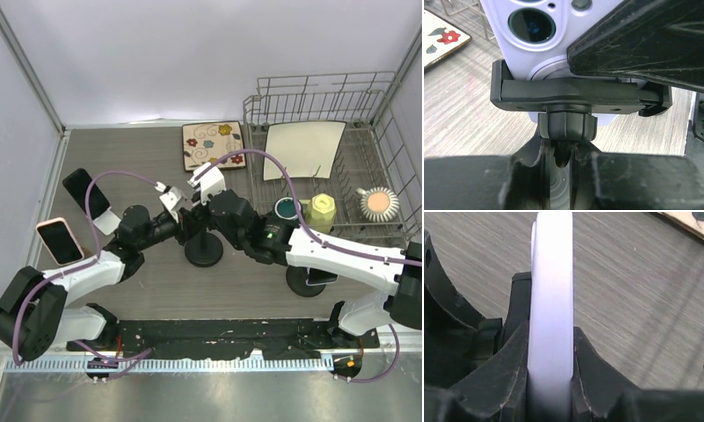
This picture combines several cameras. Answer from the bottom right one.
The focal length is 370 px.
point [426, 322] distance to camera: 16.6 cm
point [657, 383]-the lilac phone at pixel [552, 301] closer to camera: the lilac phone at pixel [552, 301]
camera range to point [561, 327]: 10.1 cm
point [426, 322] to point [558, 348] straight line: 9.2 cm
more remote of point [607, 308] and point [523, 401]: point [607, 308]
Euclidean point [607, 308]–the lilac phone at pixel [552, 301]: 30.5 cm
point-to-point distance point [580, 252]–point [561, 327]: 32.8 cm
